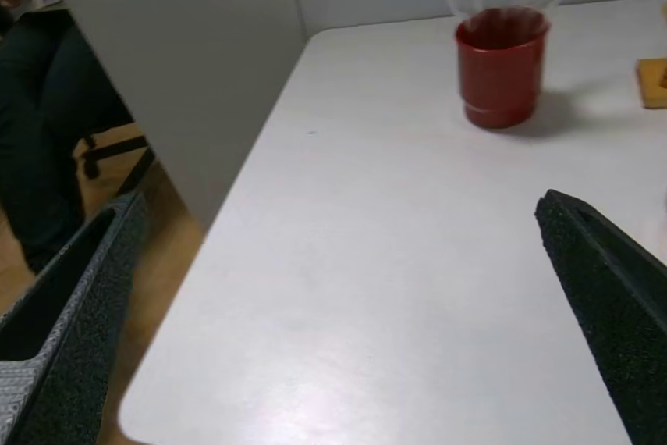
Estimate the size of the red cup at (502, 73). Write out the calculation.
Real size ≈ 11.1 cm
Edges: (502, 8), (502, 127)
Size in pixels = 127 − 8 = 119 px
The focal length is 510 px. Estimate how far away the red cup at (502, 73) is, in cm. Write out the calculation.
Distance = focal length × real size ÷ size in pixels = 510 × 11.1 ÷ 119 = 47.6 cm
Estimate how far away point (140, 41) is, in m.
0.881
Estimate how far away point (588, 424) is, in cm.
30.2
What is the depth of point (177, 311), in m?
0.445
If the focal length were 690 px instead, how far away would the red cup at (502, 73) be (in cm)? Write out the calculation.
Distance = focal length × real size ÷ size in pixels = 690 × 11.1 ÷ 119 = 64.4 cm
